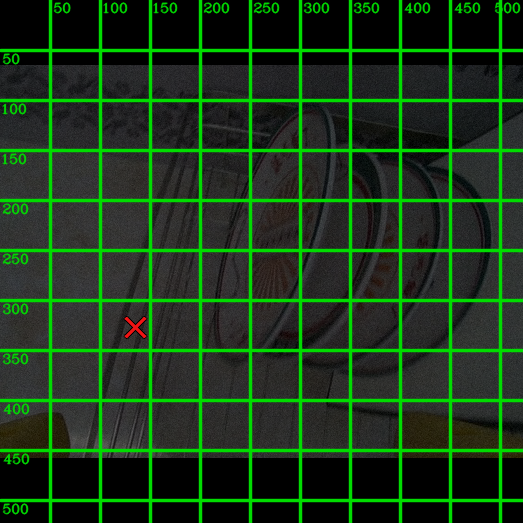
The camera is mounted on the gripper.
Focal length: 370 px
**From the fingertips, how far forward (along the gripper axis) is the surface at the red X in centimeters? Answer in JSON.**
{"value_cm": 24.9}

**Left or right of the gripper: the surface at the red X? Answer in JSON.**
{"value": "left"}

